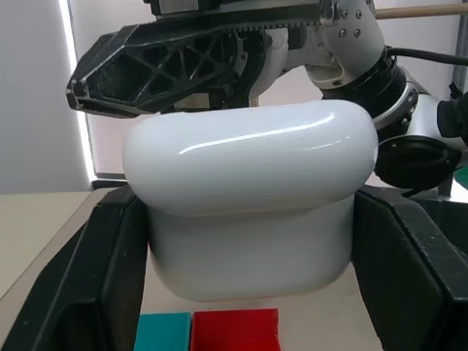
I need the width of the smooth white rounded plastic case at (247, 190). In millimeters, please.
Around 46 millimeters across.
